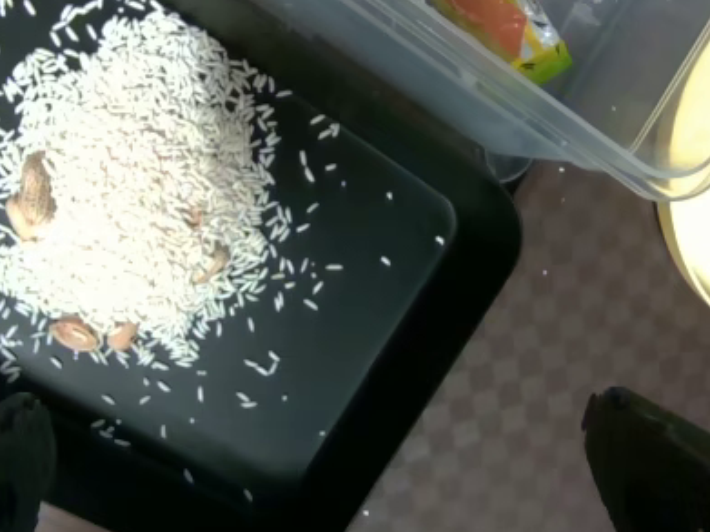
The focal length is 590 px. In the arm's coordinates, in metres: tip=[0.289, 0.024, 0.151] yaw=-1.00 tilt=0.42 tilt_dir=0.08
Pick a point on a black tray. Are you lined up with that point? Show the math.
Black tray: at (300, 449)
Going straight down, the gripper lands at: (235, 263)
Gap right in the image: about 0.029 m
Gap up in the image: about -0.086 m
Image right, in the arm's axes = (cos(yaw), sin(yaw)) = (cos(-1.00), sin(-1.00)) = (0.540, -0.841)
Image up, in the arm's axes = (-sin(yaw), cos(yaw)) = (0.841, 0.540)
Move = gap right * image right + gap up * image up = 0.029 * (0.540, -0.841) + (-0.086) * (0.841, 0.540) = (-0.057, -0.071) m
Target = tip + move = (0.289, 0.024) + (-0.057, -0.071) = (0.232, -0.047) m
Distance to move = sqrt((-0.057)^2 + (-0.071)^2) = 0.091 m
Lined up (within 0.02 m)? 0.091 >= 0.02, so no
